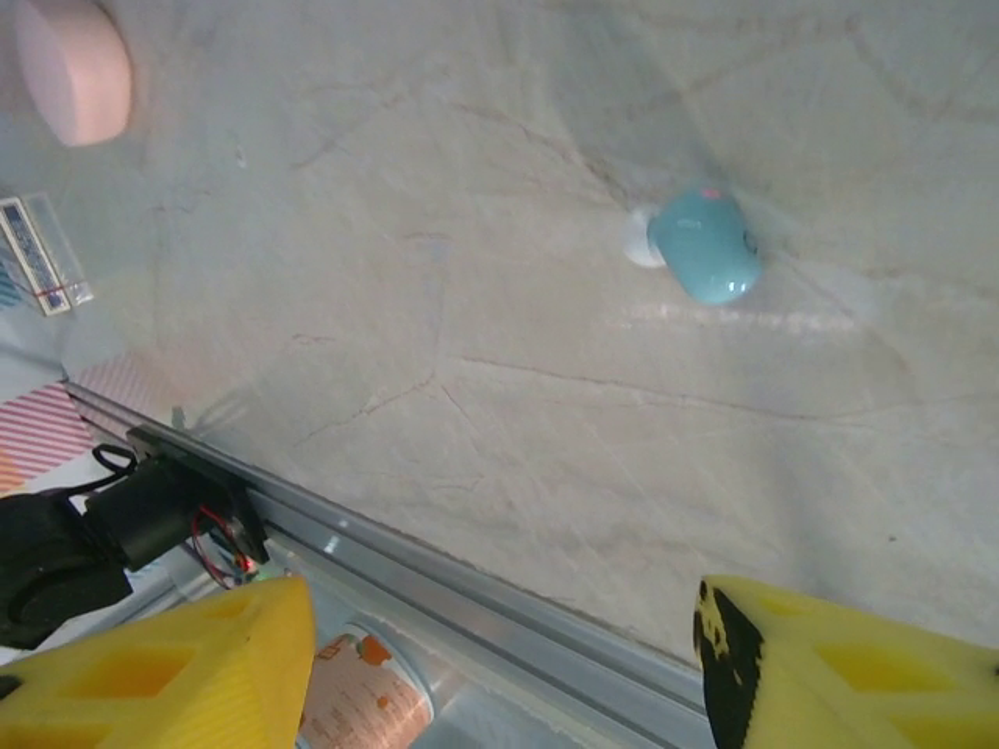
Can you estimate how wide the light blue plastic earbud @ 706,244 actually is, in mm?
about 21 millimetres
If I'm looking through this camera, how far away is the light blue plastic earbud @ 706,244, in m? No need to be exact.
about 0.11 metres
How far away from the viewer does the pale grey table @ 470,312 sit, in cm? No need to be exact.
about 17 centimetres
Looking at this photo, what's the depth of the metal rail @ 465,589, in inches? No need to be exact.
about 10 inches
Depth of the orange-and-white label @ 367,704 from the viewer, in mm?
about 312 millimetres
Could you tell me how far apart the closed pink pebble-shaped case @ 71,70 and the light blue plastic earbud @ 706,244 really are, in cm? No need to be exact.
about 24 centimetres
